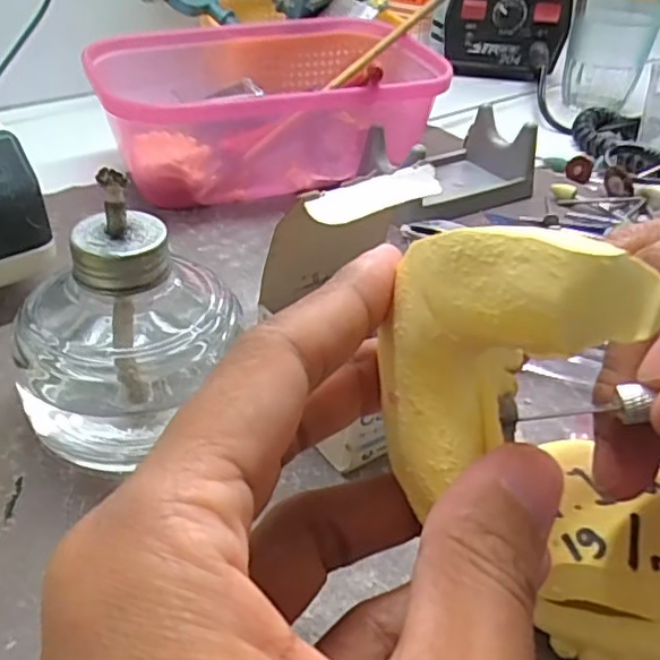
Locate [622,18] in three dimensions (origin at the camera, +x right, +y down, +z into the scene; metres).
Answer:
(0.217, -0.232, 0.509)

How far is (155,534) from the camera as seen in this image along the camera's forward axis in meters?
0.086

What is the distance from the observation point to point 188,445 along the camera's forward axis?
0.098 m

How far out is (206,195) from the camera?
14.06 inches

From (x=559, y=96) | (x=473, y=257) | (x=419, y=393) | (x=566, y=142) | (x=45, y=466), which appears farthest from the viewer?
(x=559, y=96)

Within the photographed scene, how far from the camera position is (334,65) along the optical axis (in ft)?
1.475

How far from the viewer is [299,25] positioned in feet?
1.386

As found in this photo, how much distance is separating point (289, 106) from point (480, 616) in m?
0.283

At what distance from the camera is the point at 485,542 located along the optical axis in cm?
10.6

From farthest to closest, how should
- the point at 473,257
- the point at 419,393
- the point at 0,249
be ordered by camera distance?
the point at 0,249
the point at 419,393
the point at 473,257

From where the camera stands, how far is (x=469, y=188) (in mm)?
401

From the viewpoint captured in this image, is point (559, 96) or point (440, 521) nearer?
point (440, 521)

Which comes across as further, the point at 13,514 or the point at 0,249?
the point at 0,249

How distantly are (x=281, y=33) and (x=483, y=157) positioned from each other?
15.0 centimetres

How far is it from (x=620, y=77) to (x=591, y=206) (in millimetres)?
204

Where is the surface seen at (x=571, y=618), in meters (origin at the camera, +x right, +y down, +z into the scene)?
(0.057, 0.069, 0.164)

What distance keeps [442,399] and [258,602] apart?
5.6 centimetres

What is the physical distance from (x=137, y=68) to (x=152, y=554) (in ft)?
1.178

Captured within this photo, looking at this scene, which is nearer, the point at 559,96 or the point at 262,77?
the point at 262,77

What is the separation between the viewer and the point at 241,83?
414 millimetres

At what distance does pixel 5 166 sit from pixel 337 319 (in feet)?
0.618

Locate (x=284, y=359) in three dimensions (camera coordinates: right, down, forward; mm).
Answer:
(-8, 5, 112)

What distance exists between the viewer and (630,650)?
161 millimetres
